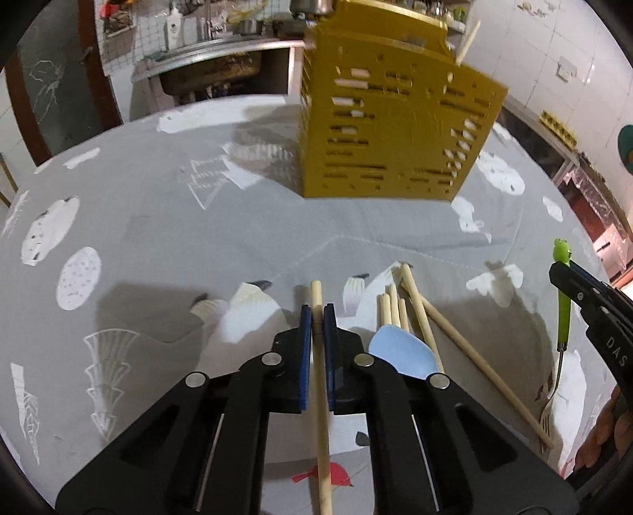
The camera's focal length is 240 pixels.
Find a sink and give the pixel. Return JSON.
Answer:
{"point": [214, 67]}
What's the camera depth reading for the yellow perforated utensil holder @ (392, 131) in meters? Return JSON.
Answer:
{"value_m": 0.149}
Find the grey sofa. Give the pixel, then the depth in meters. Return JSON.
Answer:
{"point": null, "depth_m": null}
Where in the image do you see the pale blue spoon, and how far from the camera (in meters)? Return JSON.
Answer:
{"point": [404, 353], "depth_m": 0.110}
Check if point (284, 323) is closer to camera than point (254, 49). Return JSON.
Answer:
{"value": true}
